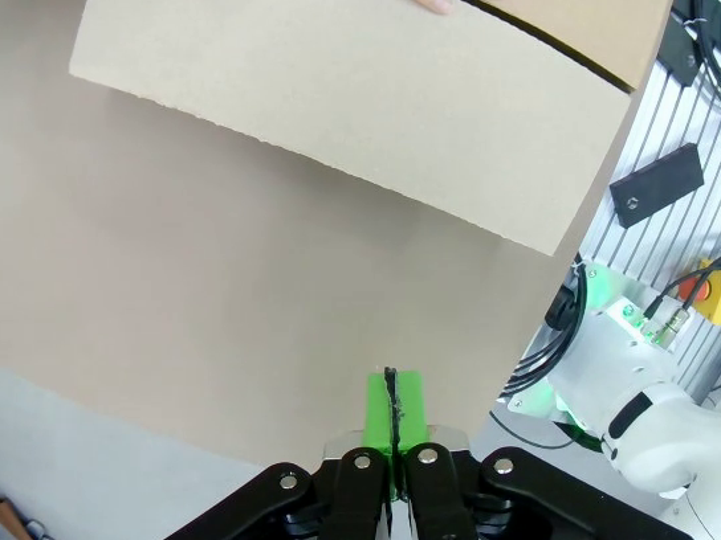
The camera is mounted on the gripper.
The depth at the surface at x=614, y=368 is 50 cm.
The camera is separated from the surface at x=74, y=230 by 38 cm.
The straight-line distance between the surface at x=423, y=57 and the surface at x=225, y=147 is 19 cm.
How much farther the surface at x=8, y=462 is than the surface at x=423, y=57 from the camera: 135 cm.
The 3D distance between the surface at x=74, y=230 and the surface at x=585, y=91 comes to 42 cm.
The surface at x=585, y=91 lies at roughly 25 cm from the camera.
distance from the surface at x=614, y=368 to the surface at x=8, y=462 is roughly 227 cm
In this image, the depth of the surface at x=225, y=147 is roughly 37 cm.
